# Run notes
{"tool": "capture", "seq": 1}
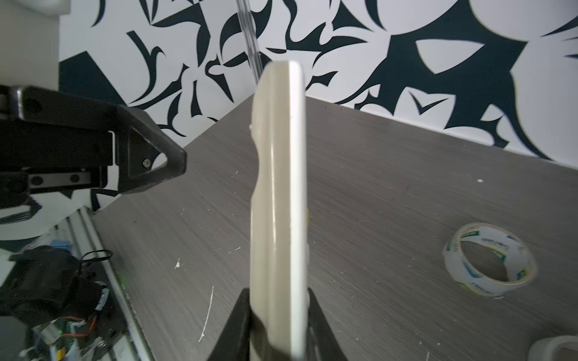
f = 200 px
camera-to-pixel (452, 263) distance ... 30.1 centimeters
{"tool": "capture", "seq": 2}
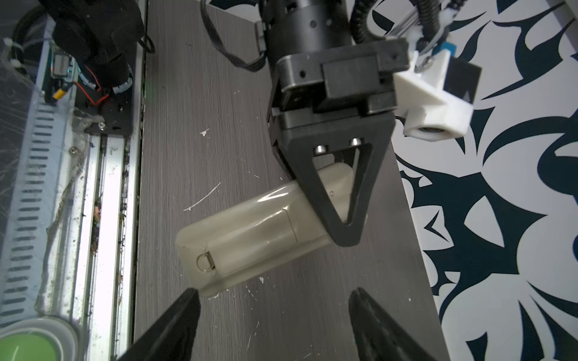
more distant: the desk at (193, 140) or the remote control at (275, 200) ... The desk
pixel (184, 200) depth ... 34.4 centimeters
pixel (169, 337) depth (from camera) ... 6.3 centimeters
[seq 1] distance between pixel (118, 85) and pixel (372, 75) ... 69.3 centimeters
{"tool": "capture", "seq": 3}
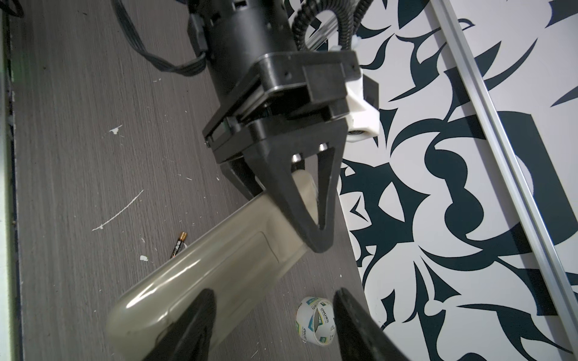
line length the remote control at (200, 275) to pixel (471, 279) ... 69.9 centimeters
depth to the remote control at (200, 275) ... 9.8 centimeters
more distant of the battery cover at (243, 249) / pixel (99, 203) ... Pixel (99, 203)
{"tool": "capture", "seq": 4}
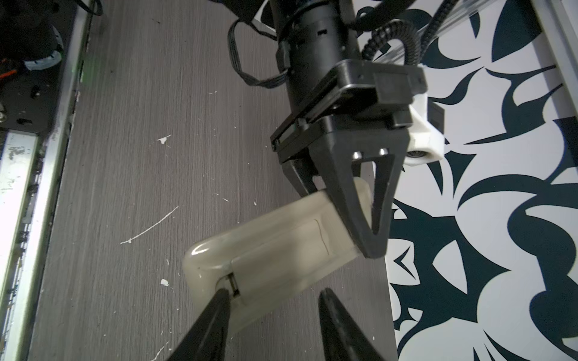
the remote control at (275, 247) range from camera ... 11.3 centimeters
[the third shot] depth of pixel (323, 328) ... 47.0 centimeters
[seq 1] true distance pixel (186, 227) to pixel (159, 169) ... 36.3 centimeters
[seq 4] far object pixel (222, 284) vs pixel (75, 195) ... Pixel (75, 195)
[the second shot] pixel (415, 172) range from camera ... 64.6 centimeters
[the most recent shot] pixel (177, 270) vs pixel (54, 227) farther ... Pixel (177, 270)
